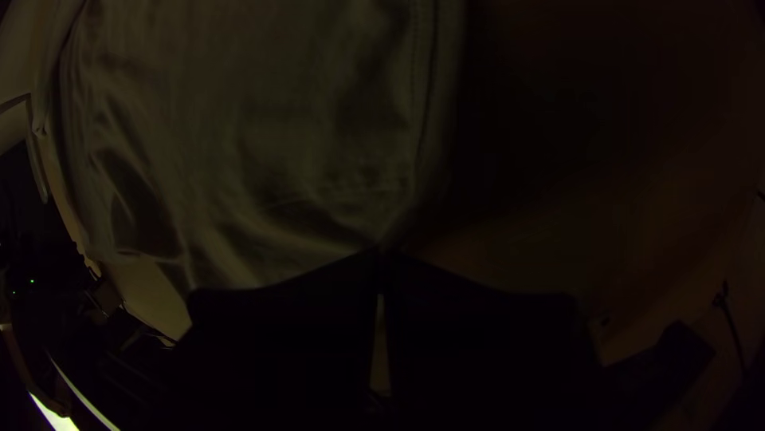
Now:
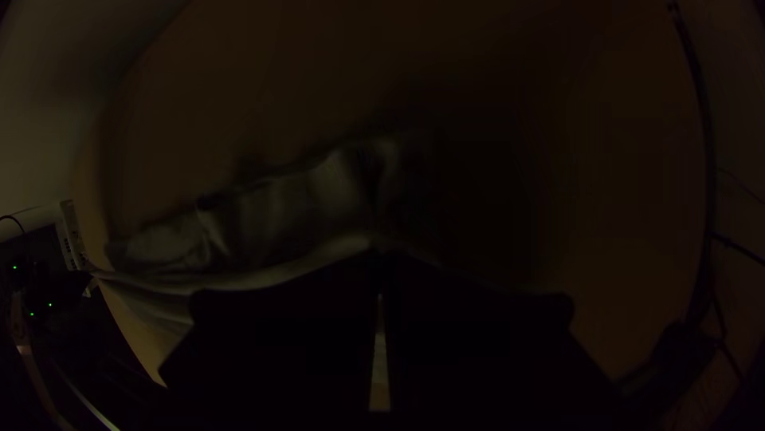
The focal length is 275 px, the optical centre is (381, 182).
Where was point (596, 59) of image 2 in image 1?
out of view
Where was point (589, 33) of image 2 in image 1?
out of view
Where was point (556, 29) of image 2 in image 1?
out of view
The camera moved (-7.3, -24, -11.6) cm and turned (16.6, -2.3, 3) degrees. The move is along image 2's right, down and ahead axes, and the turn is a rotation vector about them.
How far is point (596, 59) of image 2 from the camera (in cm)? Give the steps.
In image 1: out of view, so can't triangulate
Depth by eye ~ 13.8 cm
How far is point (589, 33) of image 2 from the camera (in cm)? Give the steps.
In image 1: out of view, so can't triangulate
Depth by eye ~ 13.5 cm
